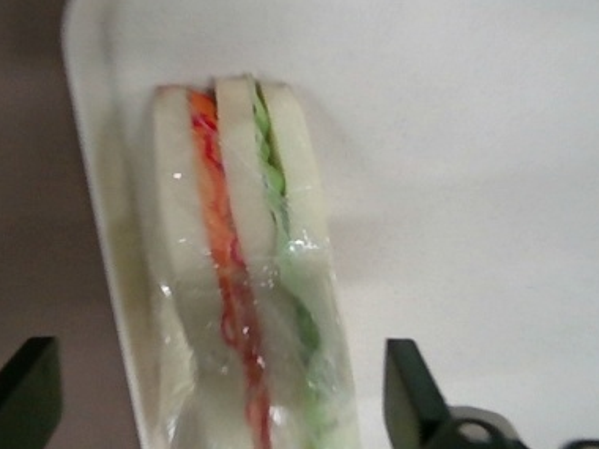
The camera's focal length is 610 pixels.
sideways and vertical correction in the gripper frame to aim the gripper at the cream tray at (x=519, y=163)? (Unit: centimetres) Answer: Right 10.5 centimetres, up 3.9 centimetres.
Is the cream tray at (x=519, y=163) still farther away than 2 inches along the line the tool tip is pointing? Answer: Yes.
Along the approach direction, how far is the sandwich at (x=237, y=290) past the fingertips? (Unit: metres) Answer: 0.011 metres.
